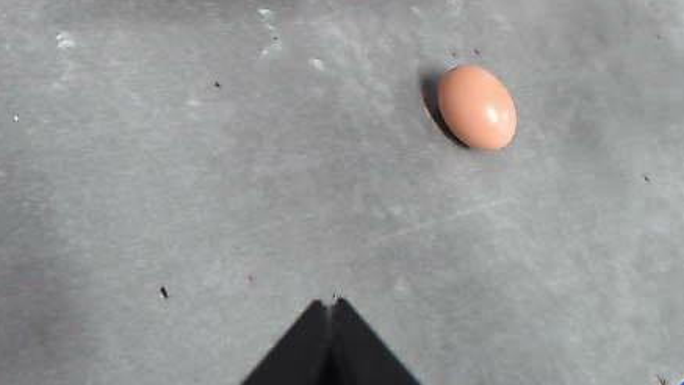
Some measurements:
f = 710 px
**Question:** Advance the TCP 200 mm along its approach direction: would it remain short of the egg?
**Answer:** yes

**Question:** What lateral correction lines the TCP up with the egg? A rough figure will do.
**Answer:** right: 91 mm

